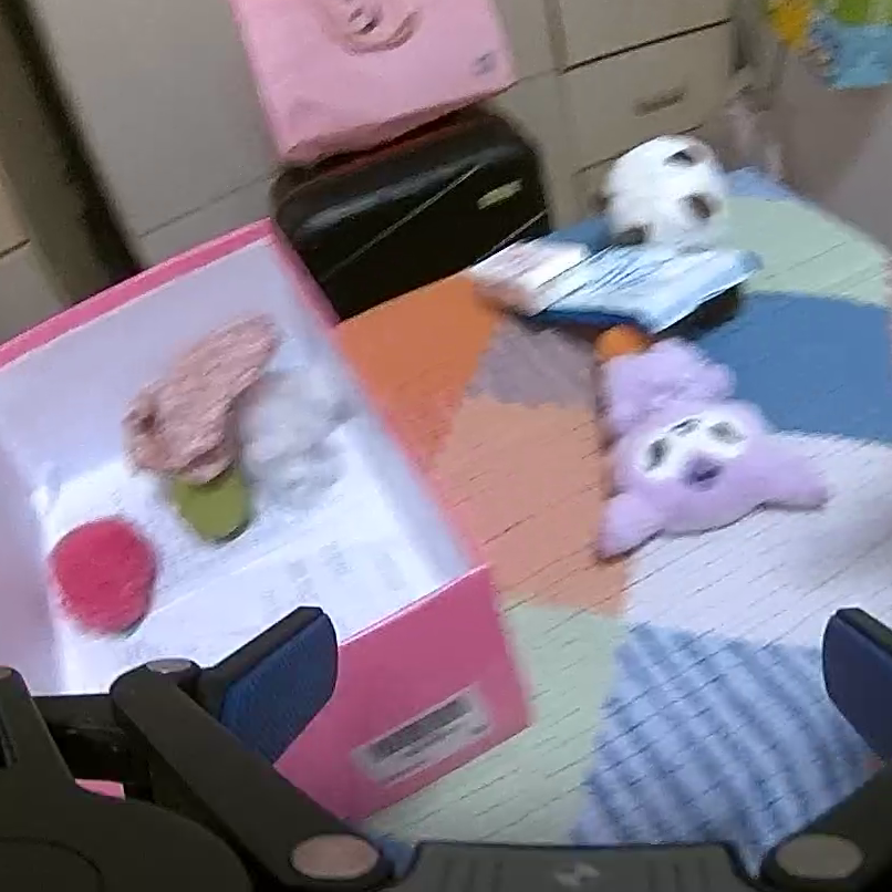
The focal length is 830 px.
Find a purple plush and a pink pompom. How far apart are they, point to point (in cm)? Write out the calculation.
Purple plush: pixel (701, 464), depth ≈ 36.1 cm
Pink pompom: pixel (104, 563), depth ≈ 35.4 cm
Gap in the image plane ≈ 28.9 cm
Depth gap = 36.1 − 35.4 = 0.7 cm
Straight-line distance = √(gap in the image plane² + depth gap²) = √(28.9² + 0.7²) = 28.9 cm
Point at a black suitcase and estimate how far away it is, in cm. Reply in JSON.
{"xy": [381, 224], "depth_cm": 97.6}
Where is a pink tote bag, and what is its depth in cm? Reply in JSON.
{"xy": [374, 34], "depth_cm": 92.4}
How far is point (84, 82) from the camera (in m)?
0.86
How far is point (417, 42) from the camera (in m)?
0.94
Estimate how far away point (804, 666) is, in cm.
31.6
